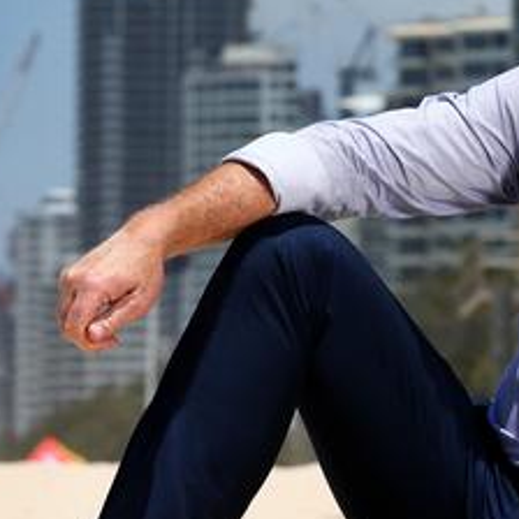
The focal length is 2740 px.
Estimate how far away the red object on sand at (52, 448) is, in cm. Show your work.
Endpoints: (26, 459), (85, 461)
Physical span ≈ 33.7 cm
Apparent span = √((85 - 26)² + (461 - 459)²) = 59 px
Distance = focal length × physical span / apparent span = 2740 × 33.7 / 59 = 1565.1 cm
